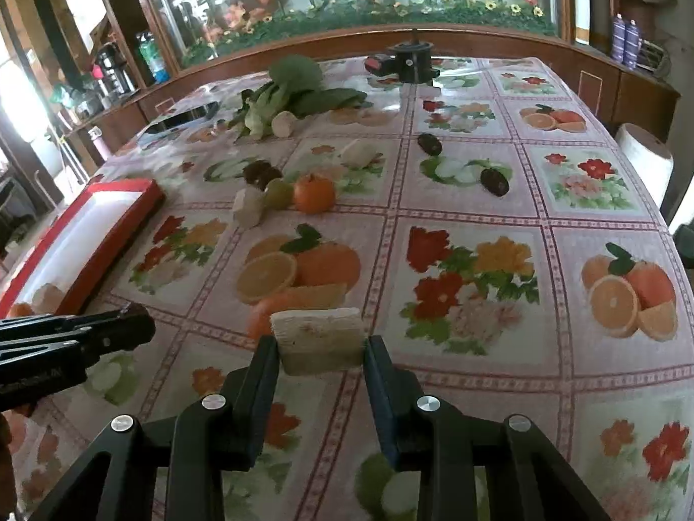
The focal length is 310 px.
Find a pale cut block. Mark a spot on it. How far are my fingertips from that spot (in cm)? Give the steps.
Where the fingertips would meet: pixel (320, 349), depth ≈ 12.9 cm
Pale cut block: pixel (320, 342), depth ≈ 11.5 cm
Ahead = object depth − fingertip depth = 11.5 − 12.9 = -1.4 cm
Right of the fingertips ≈ 0.0 cm
Down from the fingertips ≈ -0.7 cm
Total distance = √(ahead² + right² + down²) = √((-1.4)² + 0.0² + (-0.7)²) = 1.6 cm
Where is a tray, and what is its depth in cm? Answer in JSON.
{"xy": [118, 241], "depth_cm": 26.9}
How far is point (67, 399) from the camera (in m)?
0.18
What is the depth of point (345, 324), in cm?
11.7
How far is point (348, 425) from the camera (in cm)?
14.2
